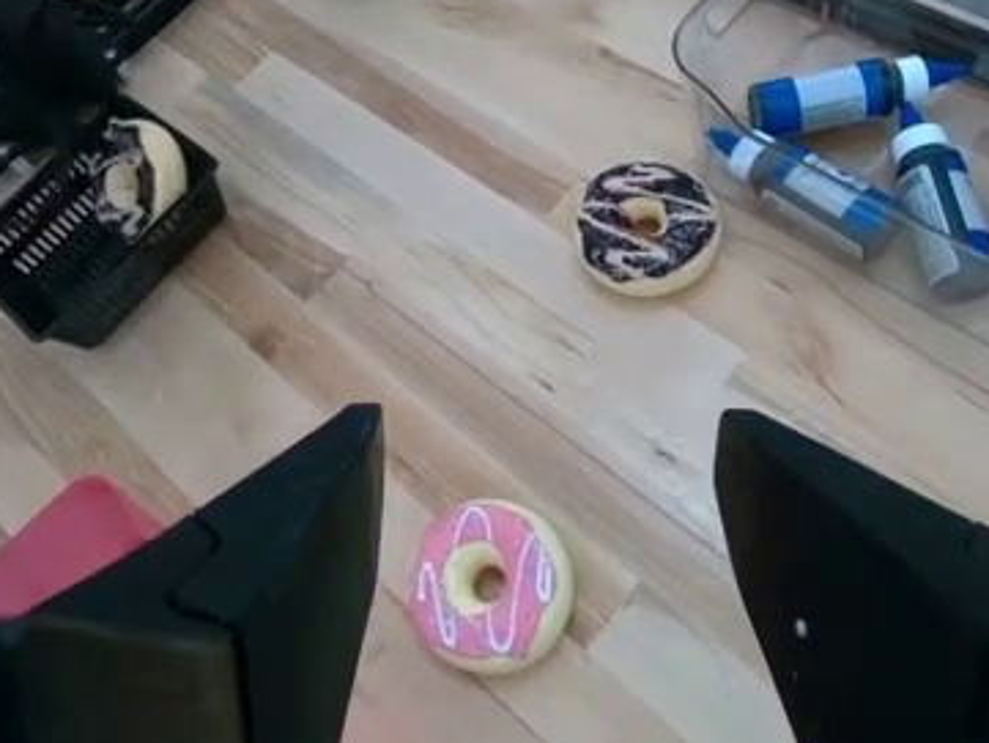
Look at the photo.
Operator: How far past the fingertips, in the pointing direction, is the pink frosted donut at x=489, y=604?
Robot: Along where the gripper points, the separation between its tips and the pink frosted donut at x=489, y=604 is 25 cm.
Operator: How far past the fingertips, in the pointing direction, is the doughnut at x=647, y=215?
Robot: Along where the gripper points, the separation between its tips and the doughnut at x=647, y=215 is 40 cm.
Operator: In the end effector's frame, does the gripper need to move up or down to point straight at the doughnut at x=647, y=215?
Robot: To aim directly at the doughnut at x=647, y=215, the end effector must shift, in its own frame, down.
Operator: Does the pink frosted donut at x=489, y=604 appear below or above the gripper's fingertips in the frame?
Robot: The pink frosted donut at x=489, y=604 appears below the gripper's fingertips in the frame.
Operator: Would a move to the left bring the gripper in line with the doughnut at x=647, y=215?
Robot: No.
